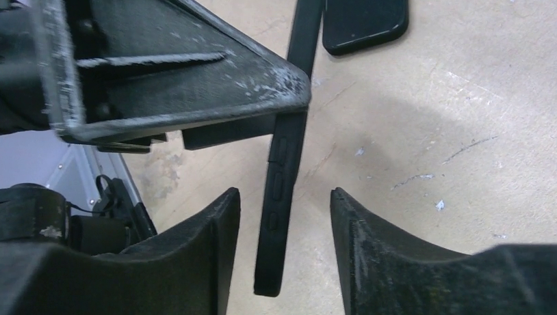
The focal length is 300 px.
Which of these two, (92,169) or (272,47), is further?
(92,169)

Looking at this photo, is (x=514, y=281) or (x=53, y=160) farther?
(x=53, y=160)

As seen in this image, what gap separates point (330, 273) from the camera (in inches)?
8.91

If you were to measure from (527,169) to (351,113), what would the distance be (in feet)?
0.417

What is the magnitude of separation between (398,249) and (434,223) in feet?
0.474

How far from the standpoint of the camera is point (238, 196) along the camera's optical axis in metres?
0.138

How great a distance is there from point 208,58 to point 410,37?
0.642 feet

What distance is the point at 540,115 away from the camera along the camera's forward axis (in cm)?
17.6

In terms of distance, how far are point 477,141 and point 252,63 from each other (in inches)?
6.49

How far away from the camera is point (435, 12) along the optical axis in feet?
0.763

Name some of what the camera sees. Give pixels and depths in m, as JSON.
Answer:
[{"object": "phone case", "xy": [280, 180], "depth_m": 0.118}]

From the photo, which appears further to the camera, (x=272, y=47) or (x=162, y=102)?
(x=272, y=47)

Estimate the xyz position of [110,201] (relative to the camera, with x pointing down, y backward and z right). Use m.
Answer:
(0.060, -0.408, -0.228)

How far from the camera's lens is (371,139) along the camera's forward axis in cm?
23.5

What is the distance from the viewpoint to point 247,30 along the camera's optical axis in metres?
0.362

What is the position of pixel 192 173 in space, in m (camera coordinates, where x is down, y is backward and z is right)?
(0.019, -0.352, -0.100)

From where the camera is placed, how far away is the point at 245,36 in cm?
11.3

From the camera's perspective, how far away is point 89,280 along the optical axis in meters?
0.041
